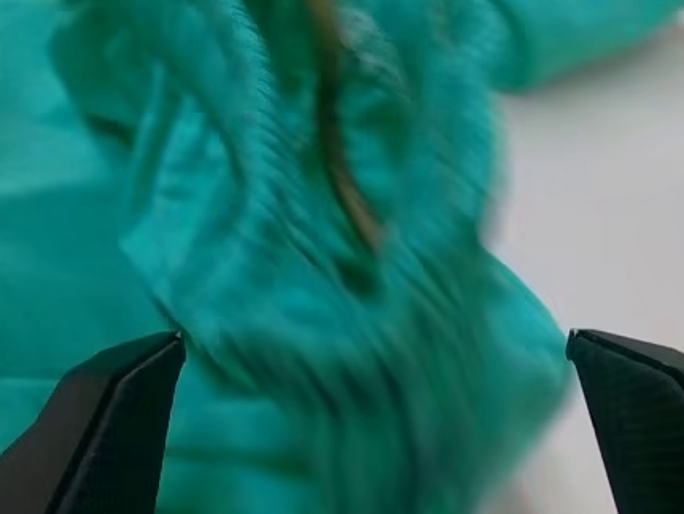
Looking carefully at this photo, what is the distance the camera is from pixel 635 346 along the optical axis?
0.090m

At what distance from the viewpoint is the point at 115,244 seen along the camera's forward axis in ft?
0.441

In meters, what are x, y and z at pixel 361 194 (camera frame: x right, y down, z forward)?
(0.004, -0.012, 0.126)

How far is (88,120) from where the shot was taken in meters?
0.150

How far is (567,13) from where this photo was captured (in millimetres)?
220

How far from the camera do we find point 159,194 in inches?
5.61

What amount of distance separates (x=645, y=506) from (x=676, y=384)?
0.019m

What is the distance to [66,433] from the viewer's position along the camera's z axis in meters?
0.066

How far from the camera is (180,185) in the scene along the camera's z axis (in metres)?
0.144

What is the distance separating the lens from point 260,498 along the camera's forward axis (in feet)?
0.333

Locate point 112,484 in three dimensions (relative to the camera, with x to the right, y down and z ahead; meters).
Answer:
(-0.026, 0.026, 0.069)

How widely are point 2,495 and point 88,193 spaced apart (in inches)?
3.57

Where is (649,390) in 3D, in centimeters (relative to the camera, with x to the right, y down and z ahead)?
(4.0, 1.7, 8.2)

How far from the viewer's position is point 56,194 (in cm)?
13.6

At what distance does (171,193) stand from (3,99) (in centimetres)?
5.0
